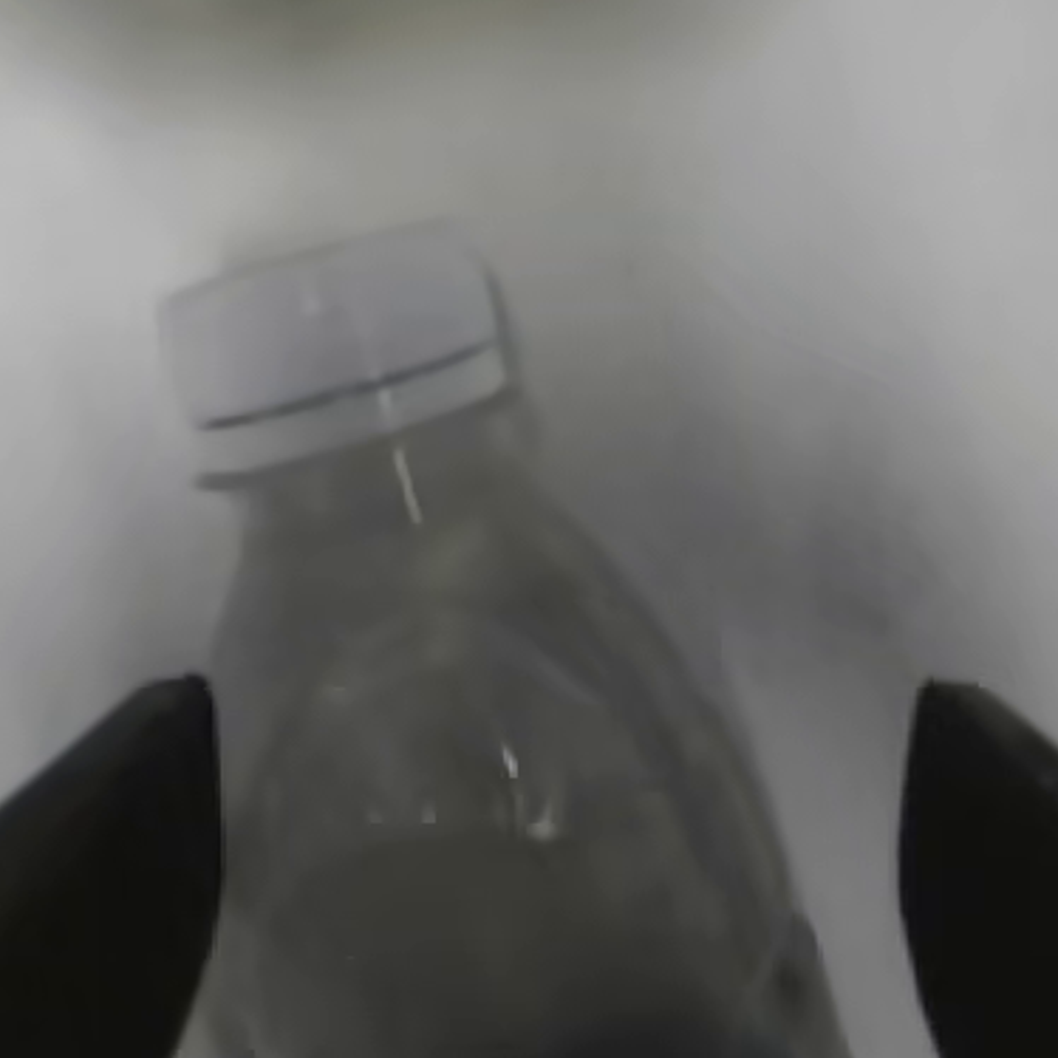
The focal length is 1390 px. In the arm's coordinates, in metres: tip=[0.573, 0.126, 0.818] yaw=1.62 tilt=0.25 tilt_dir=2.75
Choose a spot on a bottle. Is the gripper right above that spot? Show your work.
Bottle: at (468, 912)
Going straight down, the gripper lands at: (513, 672)
Error right in the image ≈ -0.005 m
Error up in the image ≈ -0.027 m
Image right, in the arm's axes = (cos(yaw), sin(yaw)) = (cos(1.62), sin(1.62)) = (-0.049, 0.999)
Image up, in the arm's axes = (-sin(yaw), cos(yaw)) = (-0.999, -0.049)
Move = error right · image right + error up · image up = -0.005 · (-0.049, 0.999) + (-0.027) · (-0.999, -0.049) = (0.027, -0.004) m
Target = tip + move = (0.573, 0.126) + (0.027, -0.004) = (0.600, 0.122) m
Distance to move = √(0.027² + (-0.004)²) = 0.027 m
Lined up (within 0.02 m)? 0.027 ≥ 0.02, so no
